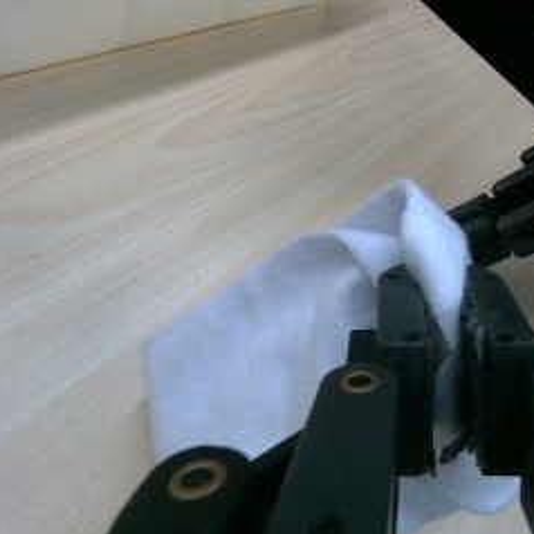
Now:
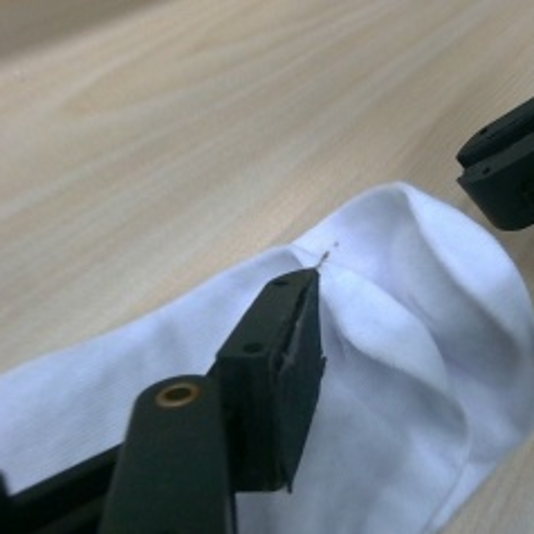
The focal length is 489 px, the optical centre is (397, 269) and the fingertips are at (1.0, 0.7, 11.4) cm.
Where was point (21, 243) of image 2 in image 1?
[133, 234]
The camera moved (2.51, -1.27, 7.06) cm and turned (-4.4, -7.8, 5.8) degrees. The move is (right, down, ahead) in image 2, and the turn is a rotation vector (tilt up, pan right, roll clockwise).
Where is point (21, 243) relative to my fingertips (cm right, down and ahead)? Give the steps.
Match in image 1: (133, 234)
Lens distortion: small
Without the rotation = (133, 234) rotated by (4.4, 7.8, -5.8) degrees = (208, 222)
Disparity in x = 208 - 21 = 187 px
Pixels from centre = 208 - 397 = -189 px
Depth = (focal length × move right - pixels from centre × move ahead) / disparity = (489 × 2.51 - (-189) × 7.06) / 187 = (1227.39 - (-1334.34)) / 187 = 2561.73 / 187 = 13.7 cm
Right of the camera ≈ -10.7 cm
Down from the camera ≈ -0.7 cm
From the fingertips = (right, down, depth) - fingertips = (-10.7, -0.7, 13.7) - (1.0, 0.7, 11.4) = (-11.7, -1.4, 2.3) cm
Would the fingertips close on that exact spot? no
